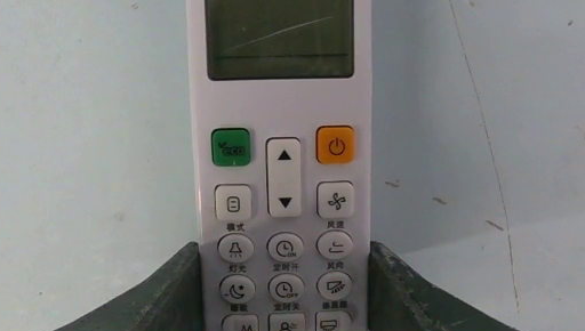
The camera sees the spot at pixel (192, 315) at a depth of 11.1 centimetres.
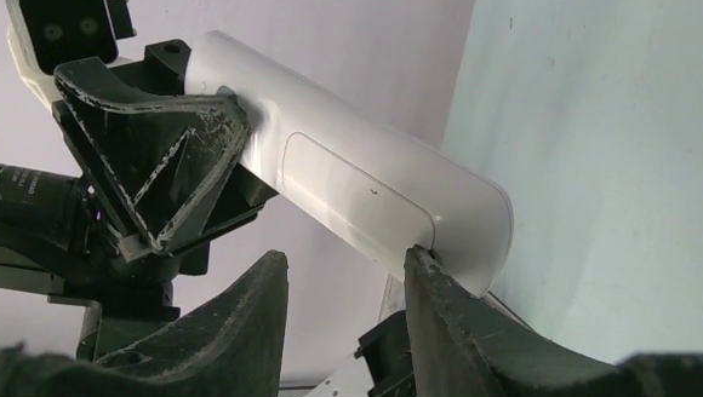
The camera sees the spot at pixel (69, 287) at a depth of 31.7 centimetres.
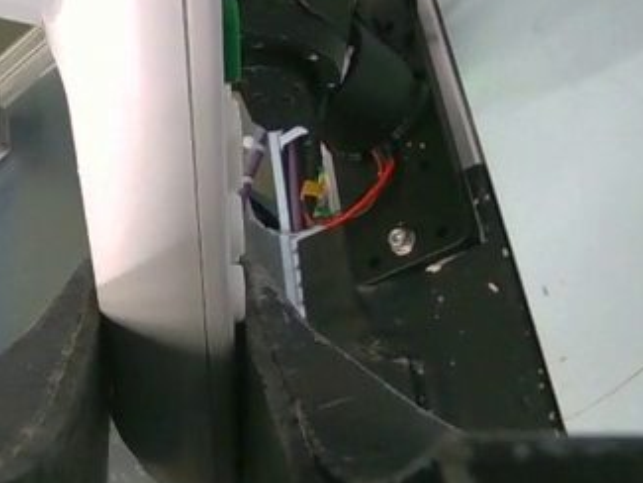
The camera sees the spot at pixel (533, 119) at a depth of 44.0 centimetres.
